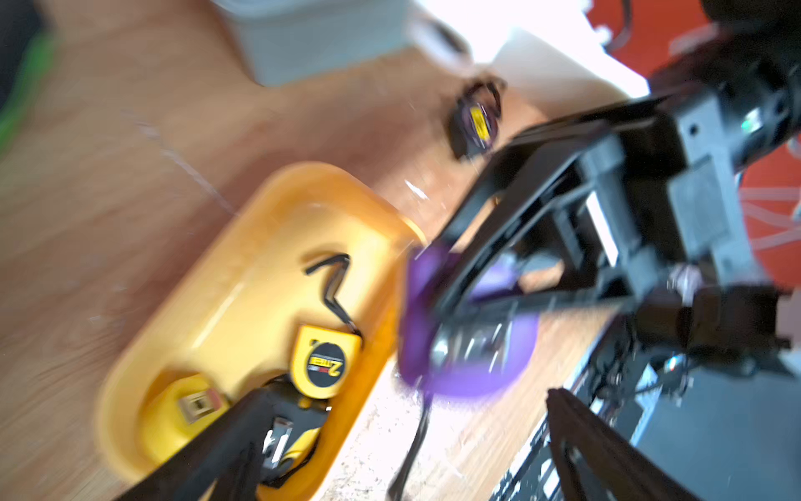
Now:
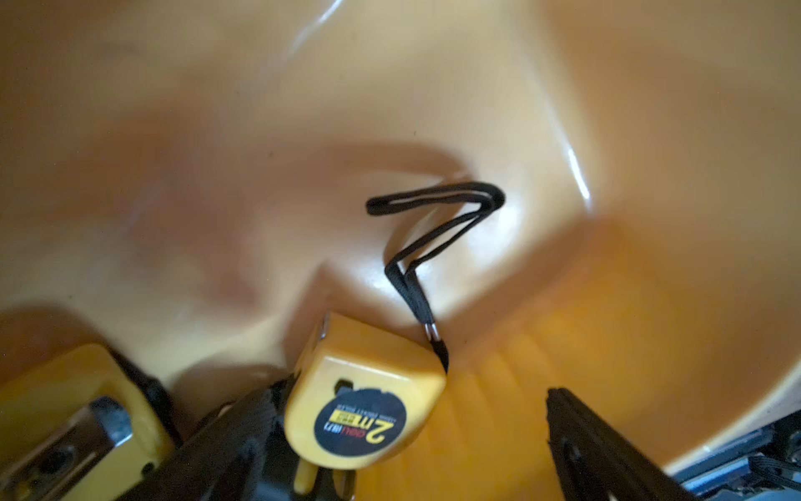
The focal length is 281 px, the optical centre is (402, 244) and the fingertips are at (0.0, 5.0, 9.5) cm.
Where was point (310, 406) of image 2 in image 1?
[301, 357]
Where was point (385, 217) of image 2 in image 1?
[314, 277]
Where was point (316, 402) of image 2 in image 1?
[304, 354]
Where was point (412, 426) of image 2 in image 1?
[348, 367]
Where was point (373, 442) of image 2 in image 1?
[333, 375]
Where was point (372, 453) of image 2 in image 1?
[332, 387]
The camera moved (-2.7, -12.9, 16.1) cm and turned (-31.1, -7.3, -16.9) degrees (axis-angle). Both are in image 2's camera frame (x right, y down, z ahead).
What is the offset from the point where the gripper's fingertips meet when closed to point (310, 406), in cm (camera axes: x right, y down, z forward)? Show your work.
In image 1: (301, 357)
Lens distortion: small
Corrected for the turn = (301, 357) rotated by (31.1, 7.3, 16.9) degrees = (339, 173)
Shift in y = 173 - 406 = -233 px
Pixels from centre = 173 - 244 = -71 px
Depth = (focal length · move down - pixels from centre · move ahead) / shift = (281 · (-12.9) - (-71) · 16.1) / (-233) = (-3624.9 - (-1143.1)) / (-233) = -2481.8 / (-233) = 10.7 cm
Right of the camera ≈ -3.5 cm
Down from the camera ≈ 5.9 cm
From the fingertips = (right, down, depth) - fingertips = (-3.5, 5.9, 10.7) - (0.0, 5.0, 9.5) = (-3.5, 0.9, 1.2) cm
Between the fingers? maybe
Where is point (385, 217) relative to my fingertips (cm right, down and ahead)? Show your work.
In image 1: (314, 277)
Lens distortion: small
Corrected for the turn = (314, 277) rotated by (31.1, 7.3, 16.9) degrees = (363, 95)
Shift in y = 95 - 217 = -122 px
Pixels from centre = 95 - 244 = -149 px
Depth = (focal length · move down - pixels from centre · move ahead) / shift = (281 · (-12.9) - (-149) · 16.1) / (-122) = (-3624.9 - (-2398.9)) / (-122) = -1226 / (-122) = 10.0 cm
Right of the camera = (x - centre x) · depth / focal length = (385 - 402) · 10.0 / 281 = -0.6 cm
Down from the camera = (y - centre y) · depth / focal length = (217 - 244) · 10.0 / 281 = -1.0 cm
From the fingertips = (right, down, depth) - fingertips = (-0.6, -1.0, 10.0) - (0.0, 5.0, 9.5) = (-0.6, -6.0, 0.5) cm
Between the fingers? no
